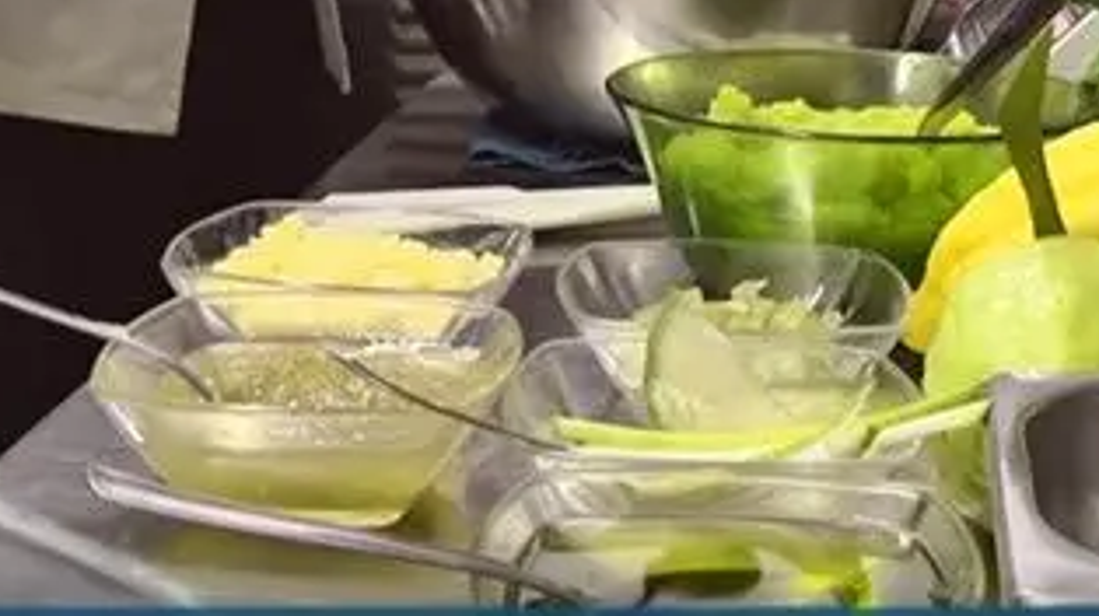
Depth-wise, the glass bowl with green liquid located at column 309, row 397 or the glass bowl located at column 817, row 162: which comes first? The glass bowl with green liquid
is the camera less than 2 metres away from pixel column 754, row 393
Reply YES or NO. YES
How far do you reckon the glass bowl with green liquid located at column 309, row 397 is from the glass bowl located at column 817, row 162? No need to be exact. 0.3 metres
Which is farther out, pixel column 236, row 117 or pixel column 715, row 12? Pixel column 236, row 117
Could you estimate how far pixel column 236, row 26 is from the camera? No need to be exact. 2.4 metres
